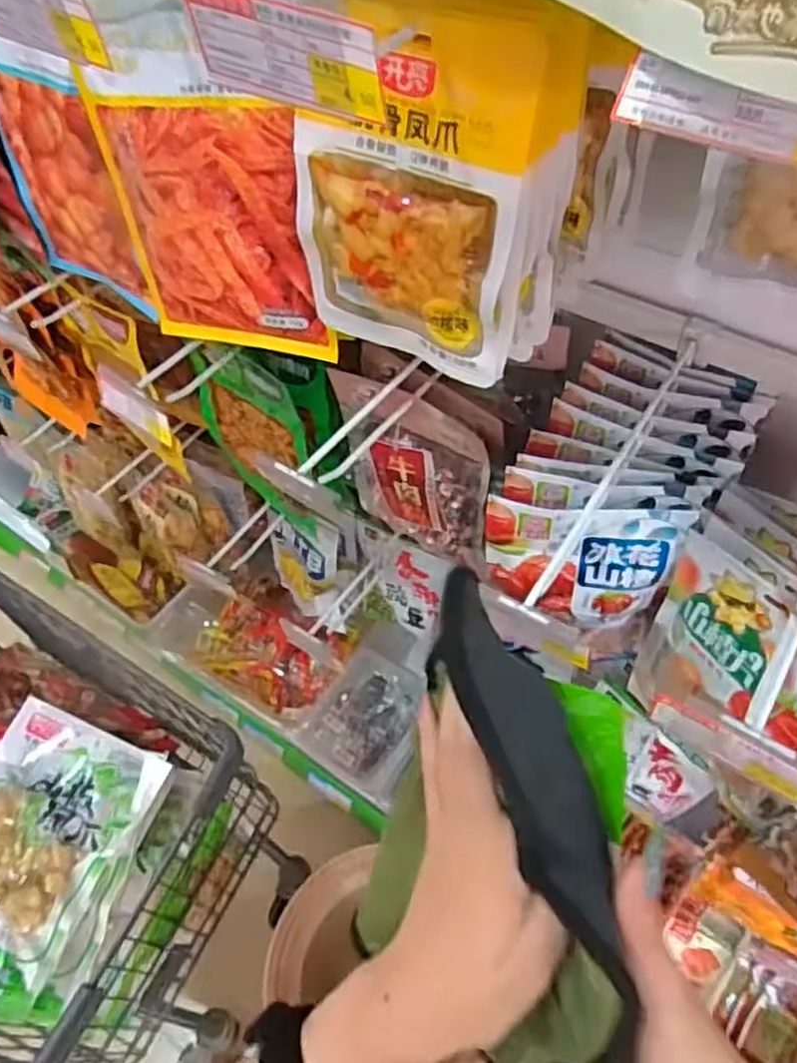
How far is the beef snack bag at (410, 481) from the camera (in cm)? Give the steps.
Endpoints: (331, 370), (483, 568)
True size: about 24.8 cm
Apparent size = sqrt((483 - 331)^2 + (568 - 370)^2) = 250 px
Focal length: about 740 px
Distance = focal length * true size / apparent size = 740 * 24.8 / 250 = 73.4 cm
